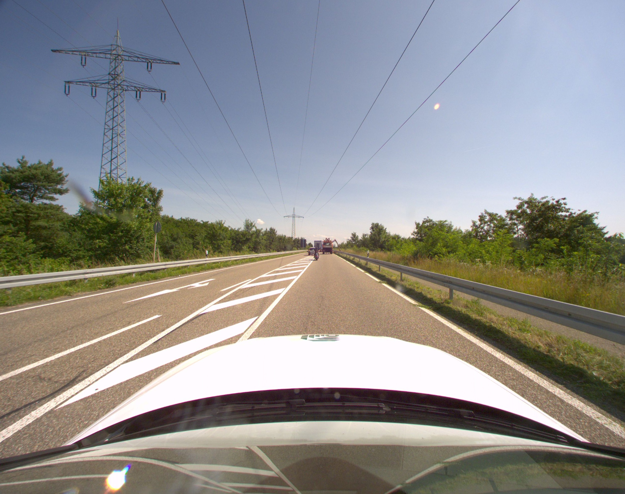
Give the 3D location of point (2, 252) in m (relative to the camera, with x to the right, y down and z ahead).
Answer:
(-14.35, 0.30, 10.65)

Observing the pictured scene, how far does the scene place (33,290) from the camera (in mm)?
6701

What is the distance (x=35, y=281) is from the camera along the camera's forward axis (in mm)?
6937

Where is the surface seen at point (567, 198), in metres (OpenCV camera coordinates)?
(15.81, -2.93, 14.78)

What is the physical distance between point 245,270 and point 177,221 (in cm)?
7666

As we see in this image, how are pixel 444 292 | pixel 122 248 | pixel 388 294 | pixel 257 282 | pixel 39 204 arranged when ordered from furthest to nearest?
pixel 39 204, pixel 122 248, pixel 257 282, pixel 388 294, pixel 444 292

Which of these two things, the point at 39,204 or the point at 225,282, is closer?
the point at 225,282

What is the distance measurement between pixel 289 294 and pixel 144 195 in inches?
550

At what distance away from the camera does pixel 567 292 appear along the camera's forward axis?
6.26 meters

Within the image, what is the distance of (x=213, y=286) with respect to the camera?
924 centimetres

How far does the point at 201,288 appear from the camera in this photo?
8770mm

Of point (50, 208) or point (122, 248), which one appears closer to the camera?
point (122, 248)

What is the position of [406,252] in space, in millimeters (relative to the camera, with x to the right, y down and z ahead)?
(7735, 587, 20200)

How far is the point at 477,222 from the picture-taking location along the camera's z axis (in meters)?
24.0

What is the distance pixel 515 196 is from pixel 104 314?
25775 mm

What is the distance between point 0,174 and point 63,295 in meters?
9.17

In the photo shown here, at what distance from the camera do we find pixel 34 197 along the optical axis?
1038 inches

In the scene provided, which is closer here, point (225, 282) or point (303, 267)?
point (225, 282)

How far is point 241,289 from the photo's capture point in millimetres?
8694

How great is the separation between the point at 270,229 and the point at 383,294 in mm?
60051

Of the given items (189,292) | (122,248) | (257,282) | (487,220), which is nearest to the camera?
(189,292)

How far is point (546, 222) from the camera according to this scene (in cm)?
1566

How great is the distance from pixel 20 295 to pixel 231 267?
11508mm
